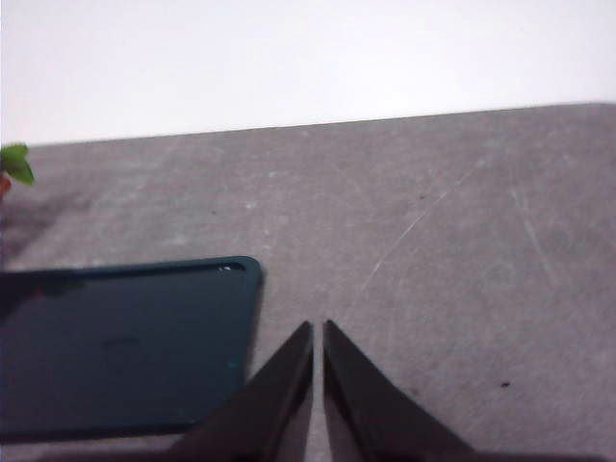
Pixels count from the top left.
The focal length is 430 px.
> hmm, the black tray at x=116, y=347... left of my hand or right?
left
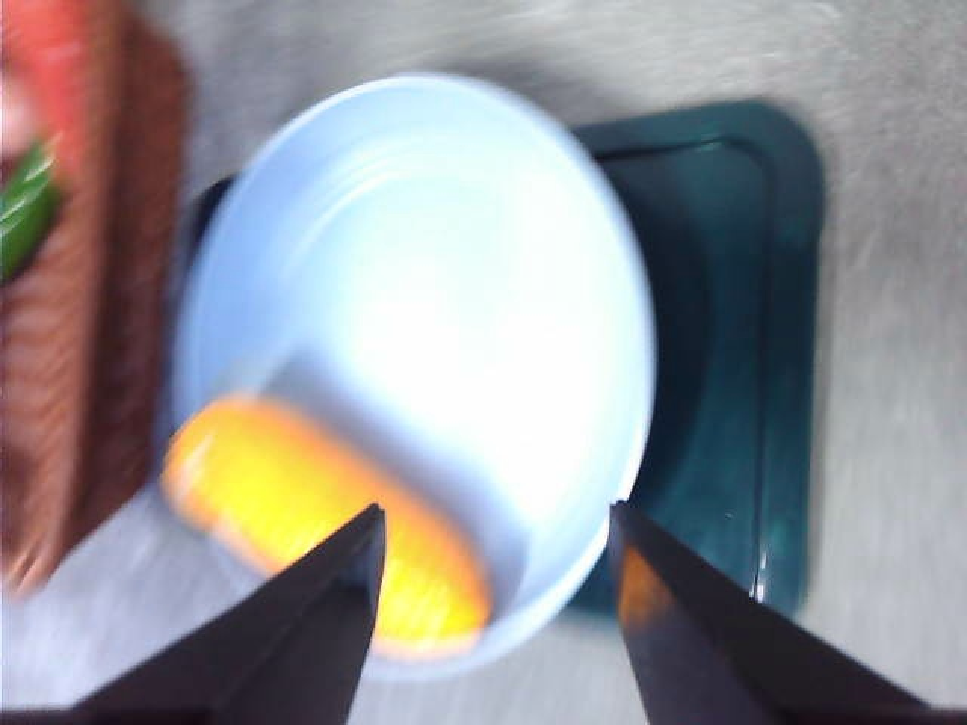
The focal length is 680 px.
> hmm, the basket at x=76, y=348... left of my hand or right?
left
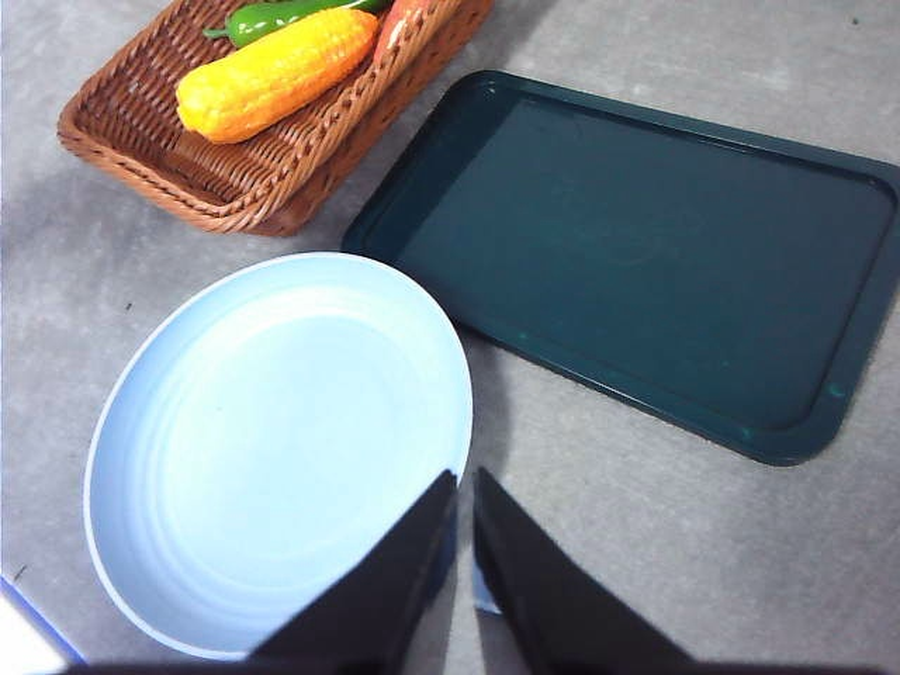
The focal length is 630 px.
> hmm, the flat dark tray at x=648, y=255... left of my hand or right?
right
